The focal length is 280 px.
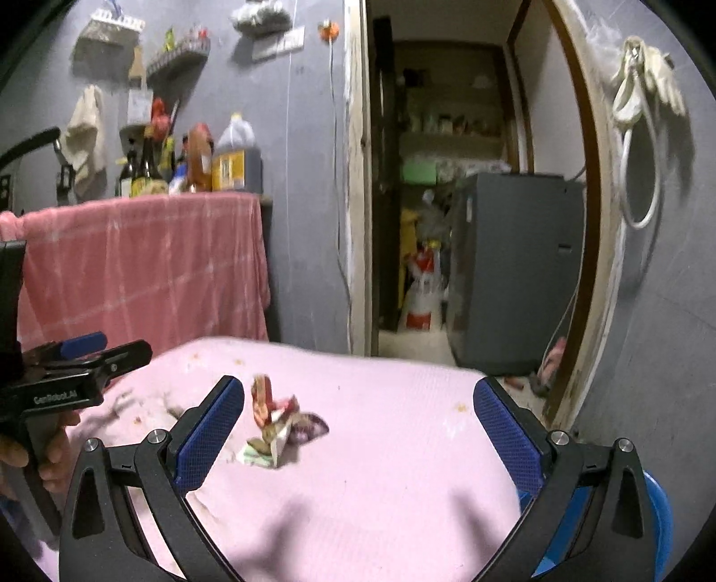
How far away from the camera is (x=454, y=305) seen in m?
1.324

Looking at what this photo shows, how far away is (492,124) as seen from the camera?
145.9 centimetres

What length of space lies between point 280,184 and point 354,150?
0.214 meters

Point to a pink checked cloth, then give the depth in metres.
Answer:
(148,264), 0.336 metres

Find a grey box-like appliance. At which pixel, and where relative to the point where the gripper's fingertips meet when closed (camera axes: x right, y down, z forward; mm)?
[515,269], offset (605, -146, 784)

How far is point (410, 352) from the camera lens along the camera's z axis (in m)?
1.385

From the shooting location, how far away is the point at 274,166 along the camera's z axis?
0.653m

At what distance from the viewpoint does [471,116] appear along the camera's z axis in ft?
4.902

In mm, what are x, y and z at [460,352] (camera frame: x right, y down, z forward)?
(453, 233, 1106)

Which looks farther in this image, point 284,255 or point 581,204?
point 581,204

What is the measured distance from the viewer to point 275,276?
74.3 centimetres

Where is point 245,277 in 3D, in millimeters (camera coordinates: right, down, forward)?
(-250, -48, 593)

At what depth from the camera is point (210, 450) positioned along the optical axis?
0.240 ft

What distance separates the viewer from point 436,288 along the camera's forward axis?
156.3 centimetres

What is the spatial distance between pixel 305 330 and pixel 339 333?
100mm

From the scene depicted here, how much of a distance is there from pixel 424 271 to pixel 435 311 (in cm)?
25.3

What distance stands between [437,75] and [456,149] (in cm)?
62.6

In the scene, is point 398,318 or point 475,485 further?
point 398,318

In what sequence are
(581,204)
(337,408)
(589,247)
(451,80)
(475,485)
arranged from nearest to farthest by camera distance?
(475,485) → (337,408) → (589,247) → (581,204) → (451,80)
